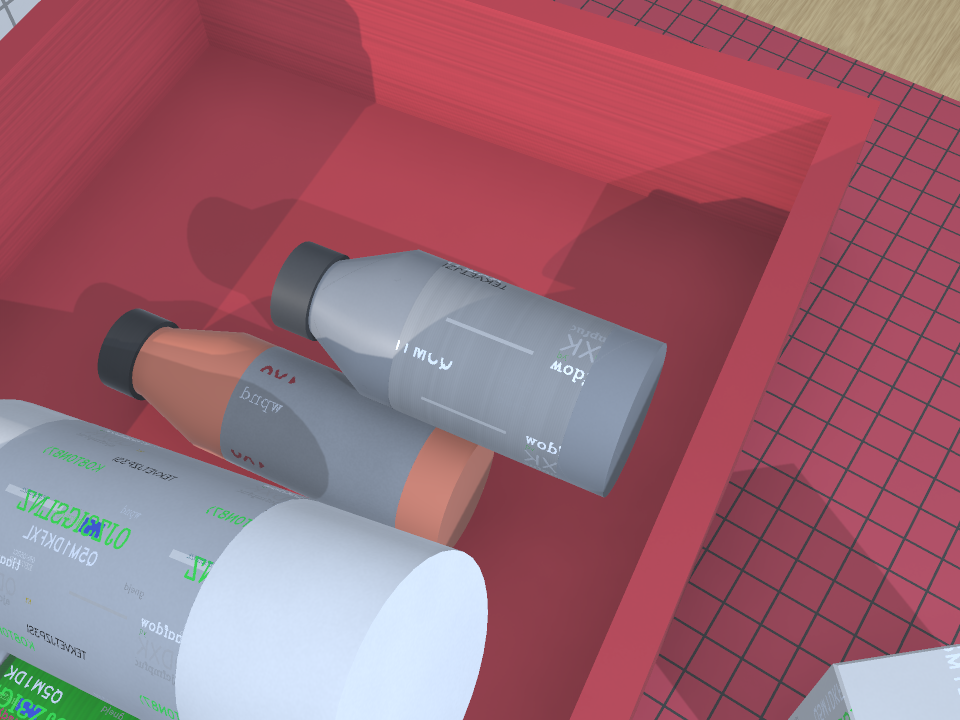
### As seen in the photo, which lies farther from the camera: the spot at (x=933, y=464) or the spot at (x=641, y=590)?
the spot at (x=933, y=464)

### How far back from the lens is the bottle at (x=297, y=424) in meters?
0.362 meters

### does the camera sit more than 0.24 meters from the spot at (x=430, y=243)
(yes/no)
yes

### distance camera the spot at (x=273, y=101)
(in meters)
0.496 meters

